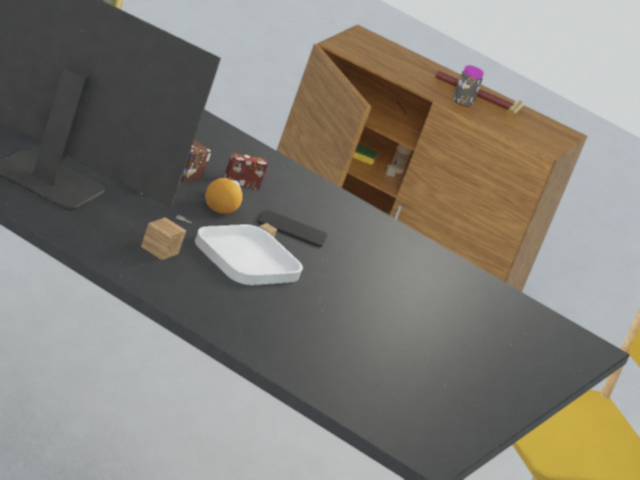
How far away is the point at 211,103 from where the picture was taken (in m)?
7.83

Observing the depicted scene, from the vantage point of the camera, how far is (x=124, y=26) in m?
4.46

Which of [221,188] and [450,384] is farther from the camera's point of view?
[221,188]

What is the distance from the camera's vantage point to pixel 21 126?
4.63 meters

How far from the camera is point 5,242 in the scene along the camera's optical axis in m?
6.36

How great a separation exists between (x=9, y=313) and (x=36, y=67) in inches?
61.69

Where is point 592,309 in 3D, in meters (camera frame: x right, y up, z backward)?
(0.957, -0.244, -7.316)

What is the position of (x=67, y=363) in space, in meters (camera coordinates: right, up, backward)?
(-0.710, -0.347, -5.861)

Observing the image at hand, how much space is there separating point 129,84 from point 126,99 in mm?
35

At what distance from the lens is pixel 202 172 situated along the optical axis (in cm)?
491.0

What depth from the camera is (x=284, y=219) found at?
191.23 inches

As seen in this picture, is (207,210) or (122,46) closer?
(122,46)

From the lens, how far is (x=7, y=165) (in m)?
4.63

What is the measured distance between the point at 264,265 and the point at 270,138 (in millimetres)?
3125

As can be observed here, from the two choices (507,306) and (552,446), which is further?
(552,446)

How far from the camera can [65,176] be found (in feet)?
15.36

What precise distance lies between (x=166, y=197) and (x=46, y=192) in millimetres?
269
